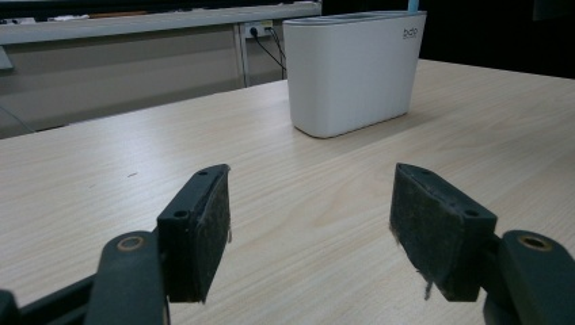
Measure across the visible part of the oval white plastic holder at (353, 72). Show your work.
Physical size ≈ 14.4 cm
Edges: (287, 82), (417, 61)
Size in pixels = √((417 − 287)² + (82 − 61)²) = 132 px
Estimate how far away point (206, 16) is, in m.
1.39
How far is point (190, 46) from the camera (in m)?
1.41
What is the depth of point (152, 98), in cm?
140.9
